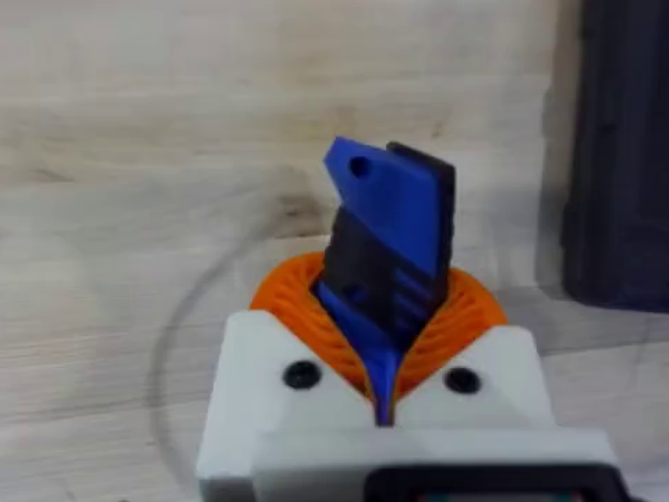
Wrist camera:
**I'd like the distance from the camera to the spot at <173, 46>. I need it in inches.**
12.5 inches.

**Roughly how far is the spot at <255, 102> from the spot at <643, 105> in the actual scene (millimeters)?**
225 millimeters.

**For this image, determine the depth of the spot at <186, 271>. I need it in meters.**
0.316 meters.

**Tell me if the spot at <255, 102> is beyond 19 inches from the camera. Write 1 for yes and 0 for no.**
0

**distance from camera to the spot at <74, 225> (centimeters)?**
31.3 centimeters.

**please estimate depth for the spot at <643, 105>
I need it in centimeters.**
27.0 centimeters.

